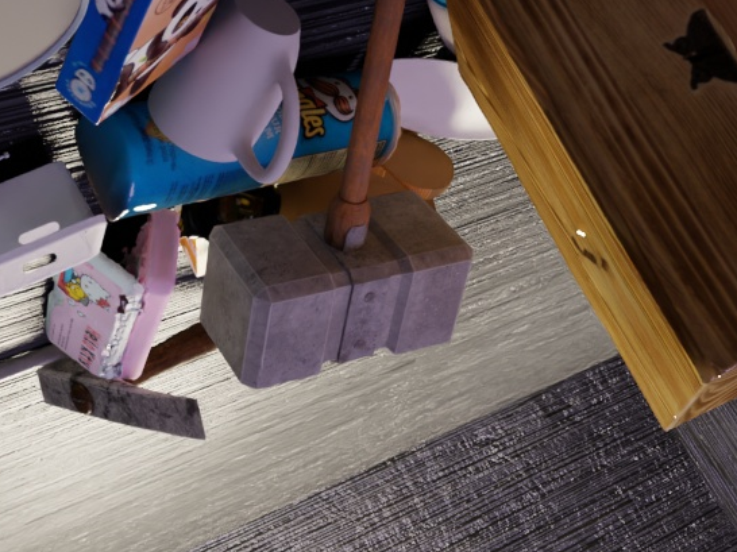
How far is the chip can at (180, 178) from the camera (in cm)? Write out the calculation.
Opposite edges: (84, 170), (398, 100)
Physical size parallel to the image plane ≈ 21.5 cm
Size in pixels = sqrt((398 - 84)^2 + (170 - 100)^2) = 322 px
Focal length ≈ 1240 px
Depth = focal length * physical size / size in pixels = 1240 * 21.5 / 322 = 82.8 cm
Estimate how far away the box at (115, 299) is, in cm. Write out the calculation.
Opposite edges: (165, 209), (101, 377)
Physical size parallel to the image plane ≈ 14.3 cm
Size in pixels = sqrt((165 - 101)^2 + (377 - 209)^2) = 180 px
Depth = focal length * physical size / size in pixels = 1240 * 14.3 / 180 = 98.5 cm
